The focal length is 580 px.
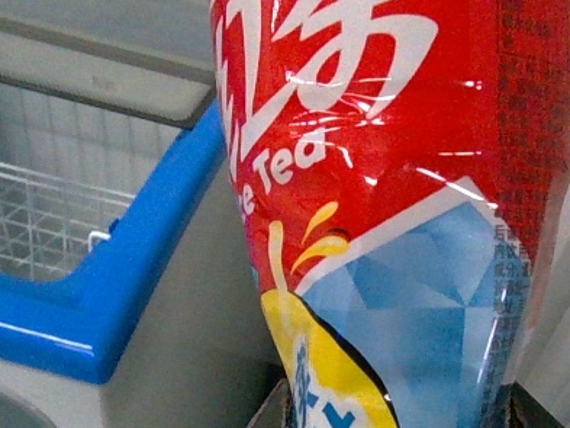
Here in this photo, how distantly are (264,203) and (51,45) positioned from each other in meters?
0.515

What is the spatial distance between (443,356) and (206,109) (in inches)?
17.90

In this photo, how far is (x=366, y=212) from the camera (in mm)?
70

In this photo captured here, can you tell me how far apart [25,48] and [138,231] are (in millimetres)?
240

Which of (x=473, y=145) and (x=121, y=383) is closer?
(x=473, y=145)

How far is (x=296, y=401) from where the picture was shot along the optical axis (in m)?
0.078

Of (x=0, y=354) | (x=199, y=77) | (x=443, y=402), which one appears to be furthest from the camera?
(x=199, y=77)

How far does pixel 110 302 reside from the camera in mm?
333

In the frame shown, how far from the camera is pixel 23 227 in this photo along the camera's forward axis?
0.756 m

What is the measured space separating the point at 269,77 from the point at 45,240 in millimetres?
756

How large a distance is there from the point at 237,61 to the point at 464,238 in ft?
0.142

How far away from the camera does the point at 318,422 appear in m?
0.071

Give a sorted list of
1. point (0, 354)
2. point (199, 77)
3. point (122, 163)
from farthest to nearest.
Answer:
point (122, 163), point (199, 77), point (0, 354)

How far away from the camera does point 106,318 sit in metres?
0.324

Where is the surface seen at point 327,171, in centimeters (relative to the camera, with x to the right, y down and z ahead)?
(0.5, -0.5, 7.4)

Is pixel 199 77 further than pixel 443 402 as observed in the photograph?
Yes

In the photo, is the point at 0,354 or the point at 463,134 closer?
the point at 463,134

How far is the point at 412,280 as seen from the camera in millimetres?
67

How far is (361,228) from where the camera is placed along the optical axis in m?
0.070

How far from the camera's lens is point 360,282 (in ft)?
0.226

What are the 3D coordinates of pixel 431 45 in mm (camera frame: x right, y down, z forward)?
(18, -21, 72)

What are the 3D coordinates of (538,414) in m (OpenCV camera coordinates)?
(0.037, 0.029, 0.078)
